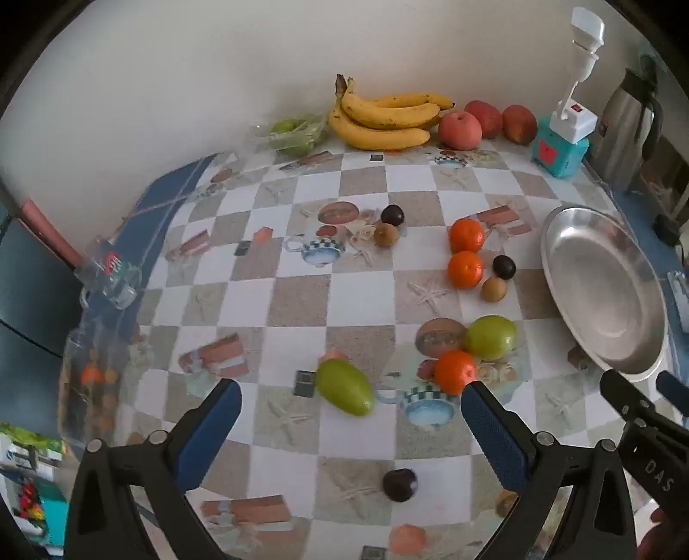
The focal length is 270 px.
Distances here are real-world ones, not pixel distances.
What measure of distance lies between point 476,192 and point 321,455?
0.362m

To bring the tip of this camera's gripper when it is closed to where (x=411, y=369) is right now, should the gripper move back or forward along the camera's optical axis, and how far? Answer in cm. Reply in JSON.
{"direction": "forward", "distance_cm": 9.7}

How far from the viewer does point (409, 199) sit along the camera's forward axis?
31.9 centimetres

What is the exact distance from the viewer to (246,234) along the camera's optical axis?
0.343m

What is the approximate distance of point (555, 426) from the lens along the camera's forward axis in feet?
0.566

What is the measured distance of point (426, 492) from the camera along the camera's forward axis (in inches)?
6.88

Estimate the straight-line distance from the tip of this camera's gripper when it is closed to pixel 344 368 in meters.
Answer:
0.081

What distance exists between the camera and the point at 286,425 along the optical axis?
0.223 m

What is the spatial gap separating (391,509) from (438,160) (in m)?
0.444

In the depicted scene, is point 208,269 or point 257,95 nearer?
point 208,269

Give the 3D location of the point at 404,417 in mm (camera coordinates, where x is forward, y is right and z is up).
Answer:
(210, 47, -98)

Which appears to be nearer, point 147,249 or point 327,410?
point 327,410

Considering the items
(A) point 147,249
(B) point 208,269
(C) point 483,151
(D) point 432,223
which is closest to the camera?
(D) point 432,223

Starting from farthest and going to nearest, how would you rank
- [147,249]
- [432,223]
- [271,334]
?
[147,249]
[432,223]
[271,334]

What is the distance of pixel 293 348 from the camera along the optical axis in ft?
0.842

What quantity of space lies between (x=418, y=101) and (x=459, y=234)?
292 millimetres

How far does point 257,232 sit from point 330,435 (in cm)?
27.3

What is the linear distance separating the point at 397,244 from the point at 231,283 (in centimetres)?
20.8

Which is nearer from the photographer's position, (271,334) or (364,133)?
(271,334)

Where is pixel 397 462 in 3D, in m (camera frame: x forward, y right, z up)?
(0.193, 0.041, -0.134)

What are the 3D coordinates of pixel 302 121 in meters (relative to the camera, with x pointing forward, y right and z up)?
(0.419, -0.089, 0.352)

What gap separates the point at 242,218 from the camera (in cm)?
35.9

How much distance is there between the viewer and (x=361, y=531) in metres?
0.163

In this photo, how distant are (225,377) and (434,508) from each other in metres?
0.242

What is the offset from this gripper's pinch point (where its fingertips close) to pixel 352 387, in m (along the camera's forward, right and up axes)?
(0.070, 0.003, -0.031)

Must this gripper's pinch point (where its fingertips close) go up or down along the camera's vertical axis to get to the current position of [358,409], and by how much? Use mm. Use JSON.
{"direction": "down", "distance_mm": 49}

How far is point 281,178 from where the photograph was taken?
38.5 centimetres
